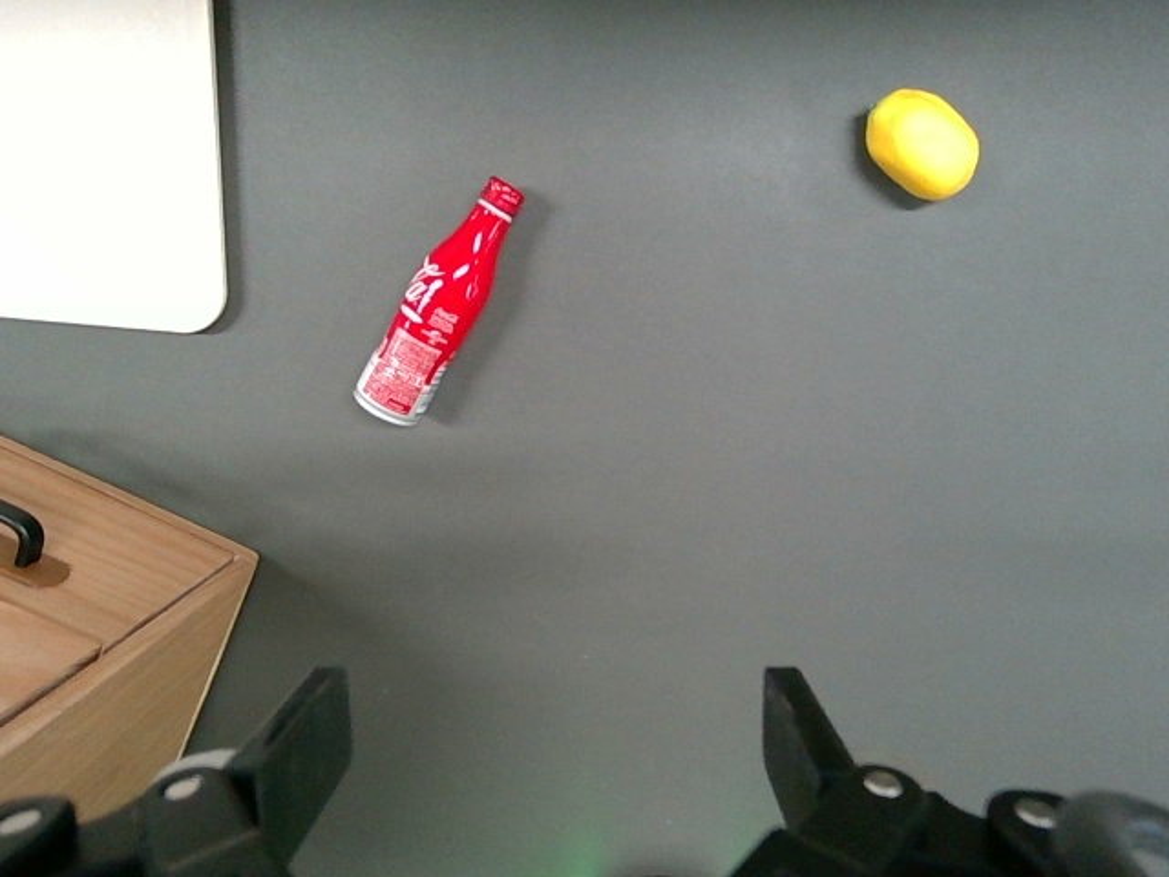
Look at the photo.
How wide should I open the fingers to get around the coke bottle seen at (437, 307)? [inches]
2.0 in
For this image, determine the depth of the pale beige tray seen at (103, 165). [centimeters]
51.3 cm
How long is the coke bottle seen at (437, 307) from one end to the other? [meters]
0.185 m
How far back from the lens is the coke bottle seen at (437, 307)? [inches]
18.8 in
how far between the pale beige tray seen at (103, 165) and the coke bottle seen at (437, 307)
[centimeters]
28.0 cm
